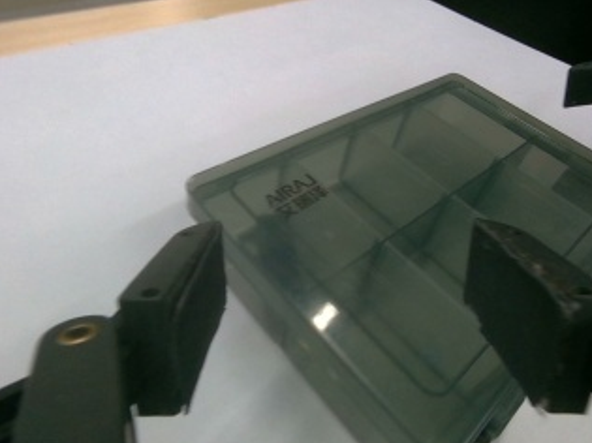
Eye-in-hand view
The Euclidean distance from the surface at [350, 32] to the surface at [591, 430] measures 37.2 cm.
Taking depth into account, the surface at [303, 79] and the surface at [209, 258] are 26.9 cm apart.
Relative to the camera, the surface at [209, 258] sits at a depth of 8.6 cm.
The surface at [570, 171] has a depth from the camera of 21.2 cm.
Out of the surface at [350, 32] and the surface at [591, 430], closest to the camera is the surface at [591, 430].
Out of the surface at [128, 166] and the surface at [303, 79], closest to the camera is the surface at [128, 166].
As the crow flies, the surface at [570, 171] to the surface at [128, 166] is 24.1 cm.
